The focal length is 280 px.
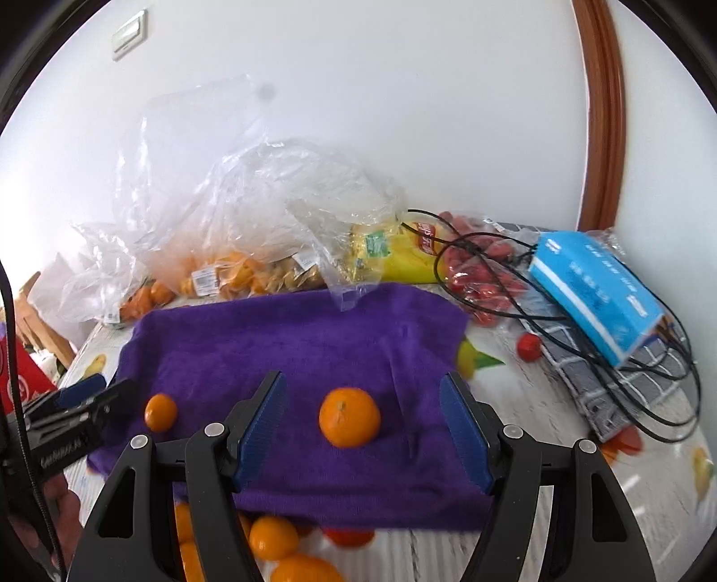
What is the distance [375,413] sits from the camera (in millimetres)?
174

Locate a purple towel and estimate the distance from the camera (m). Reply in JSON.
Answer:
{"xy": [291, 340], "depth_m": 0.276}

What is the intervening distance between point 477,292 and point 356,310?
0.126 meters

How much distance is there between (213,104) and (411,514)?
1.305ft

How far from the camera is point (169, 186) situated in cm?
22.9

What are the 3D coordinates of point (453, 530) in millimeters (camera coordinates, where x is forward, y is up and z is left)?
(126, -145, -57)

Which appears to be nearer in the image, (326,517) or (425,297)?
(326,517)

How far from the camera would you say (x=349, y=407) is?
17.1 centimetres

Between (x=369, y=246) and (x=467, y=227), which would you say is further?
(x=467, y=227)

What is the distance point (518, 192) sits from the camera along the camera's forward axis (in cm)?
38.8

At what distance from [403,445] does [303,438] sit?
0.247 ft

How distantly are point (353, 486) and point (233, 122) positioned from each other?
0.361 m

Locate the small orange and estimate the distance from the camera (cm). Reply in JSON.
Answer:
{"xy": [160, 412], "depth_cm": 18.3}

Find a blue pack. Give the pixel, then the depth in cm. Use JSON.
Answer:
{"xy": [596, 287], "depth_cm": 18.9}

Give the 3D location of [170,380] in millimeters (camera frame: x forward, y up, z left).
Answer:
(241, -83, 212)

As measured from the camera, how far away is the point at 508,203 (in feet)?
1.318

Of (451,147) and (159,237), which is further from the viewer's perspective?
(451,147)

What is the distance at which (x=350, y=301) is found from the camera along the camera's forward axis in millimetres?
267

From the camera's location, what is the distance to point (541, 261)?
0.257m

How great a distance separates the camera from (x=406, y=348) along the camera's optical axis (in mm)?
227
